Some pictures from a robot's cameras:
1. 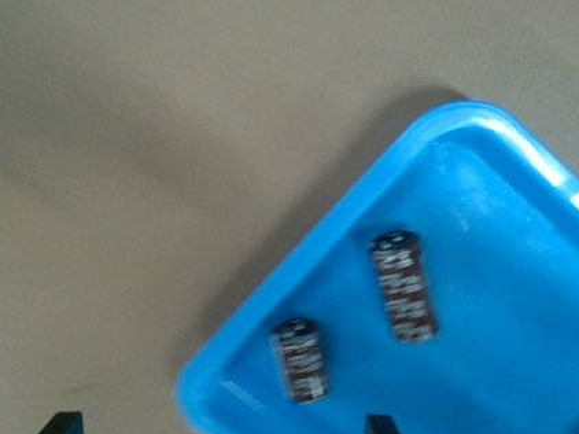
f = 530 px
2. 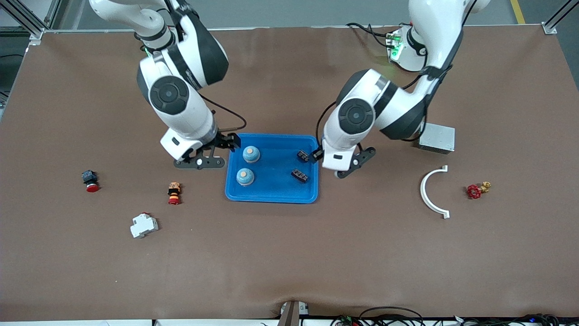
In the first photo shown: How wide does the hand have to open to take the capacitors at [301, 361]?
28 mm
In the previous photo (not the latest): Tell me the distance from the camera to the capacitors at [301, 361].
324 mm
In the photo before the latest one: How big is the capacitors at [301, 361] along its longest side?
53 mm
